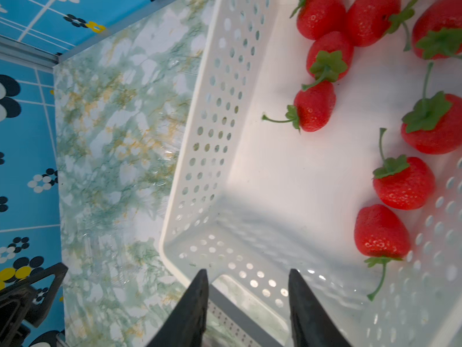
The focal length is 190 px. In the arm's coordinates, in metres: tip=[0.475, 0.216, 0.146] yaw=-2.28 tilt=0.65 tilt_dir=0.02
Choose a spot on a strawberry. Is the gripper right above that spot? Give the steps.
Strawberry: at (383, 242)
Spot straight below the gripper: (296, 221)
Error right in the picture ~ 0.070 m
Error up in the picture ~ 0.000 m
Picture right, in the arm's axes = (cos(yaw), sin(yaw)) = (cos(-2.28), sin(-2.28)) = (-0.651, -0.759)
Picture up, in the arm's axes = (-sin(yaw), cos(yaw)) = (0.759, -0.651)
Move = error right * picture right + error up * picture up = 0.070 * (-0.651, -0.759) + 0.000 * (0.759, -0.651) = (-0.046, -0.053) m
Goal = tip + move = (0.475, 0.216) + (-0.046, -0.053) = (0.429, 0.163) m
Length of the move = sqrt((-0.046)**2 + (-0.053)**2) = 0.070 m
Lined up (within 0.02 m)? 0.070 >= 0.02, so no
